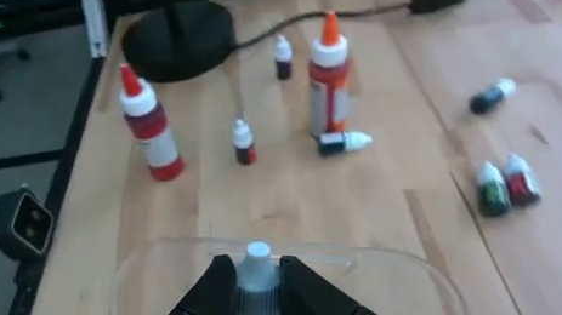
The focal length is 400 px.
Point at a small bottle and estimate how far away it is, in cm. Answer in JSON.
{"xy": [488, 98], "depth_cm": 36.0}
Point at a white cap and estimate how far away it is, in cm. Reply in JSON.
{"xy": [256, 269], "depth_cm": 9.8}
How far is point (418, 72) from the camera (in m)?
0.422
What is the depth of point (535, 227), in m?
0.296
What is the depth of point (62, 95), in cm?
202.1
